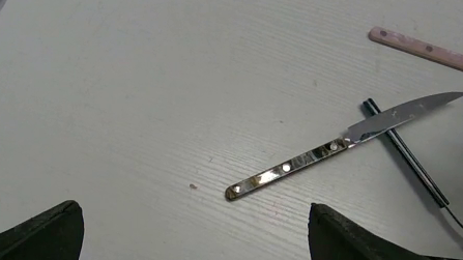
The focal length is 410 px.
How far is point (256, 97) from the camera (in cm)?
38.2
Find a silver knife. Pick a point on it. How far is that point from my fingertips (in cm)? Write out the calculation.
Where the fingertips would meet: pixel (194, 211), depth ≈ 14.9 cm
Silver knife: pixel (406, 112), depth ≈ 37.3 cm
Ahead = object depth − fingertip depth = 37.3 − 14.9 = 22.4 cm
Right of the fingertips ≈ 18.8 cm
Down from the fingertips ≈ -6.6 cm
Total distance = √(ahead² + right² + down²) = √(22.4² + 18.8² + (-6.6)²) = 30.0 cm
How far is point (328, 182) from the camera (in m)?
0.362
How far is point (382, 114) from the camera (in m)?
0.370
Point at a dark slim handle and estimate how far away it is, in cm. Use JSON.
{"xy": [369, 104], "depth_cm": 37.2}
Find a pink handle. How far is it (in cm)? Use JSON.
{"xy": [383, 36], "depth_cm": 39.3}
